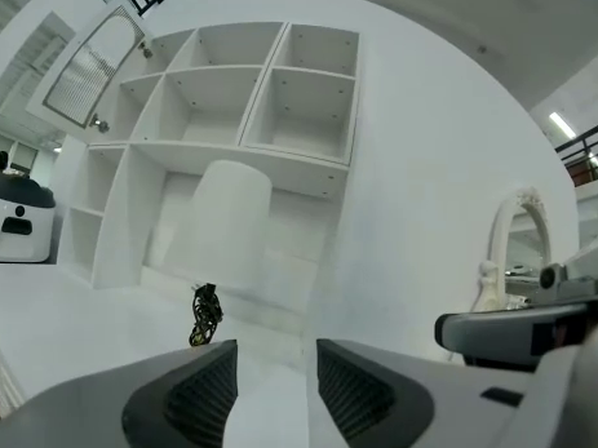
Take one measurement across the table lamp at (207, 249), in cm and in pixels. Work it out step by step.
Physical span ≈ 13.3 cm
Opposite edges: (174, 233), (259, 274)
Apparent span = sqrt((259 - 174)^2 + (274 - 233)^2) = 94 px
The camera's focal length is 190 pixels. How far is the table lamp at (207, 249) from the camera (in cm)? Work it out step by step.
Distance = focal length * physical span / apparent span = 190 * 13.3 / 94 = 26.9 cm
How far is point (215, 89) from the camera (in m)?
0.62
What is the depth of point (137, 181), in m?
0.61
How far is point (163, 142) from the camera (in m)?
0.50
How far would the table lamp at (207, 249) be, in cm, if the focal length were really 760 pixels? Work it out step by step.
Distance = focal length * physical span / apparent span = 760 * 13.3 / 94 = 107.5 cm
